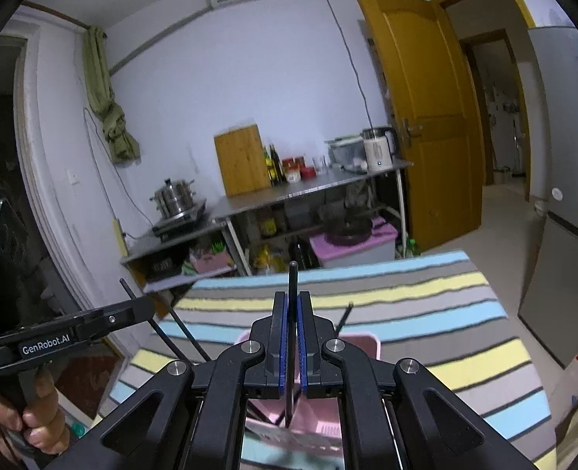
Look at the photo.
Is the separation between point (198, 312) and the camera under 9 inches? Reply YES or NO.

NO.

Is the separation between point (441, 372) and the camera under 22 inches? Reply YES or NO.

YES.

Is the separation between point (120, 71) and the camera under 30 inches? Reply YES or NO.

NO.

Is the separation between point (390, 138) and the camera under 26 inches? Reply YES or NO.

NO.

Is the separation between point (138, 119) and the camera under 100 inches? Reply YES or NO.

YES.

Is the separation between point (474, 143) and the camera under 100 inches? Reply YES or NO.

YES.

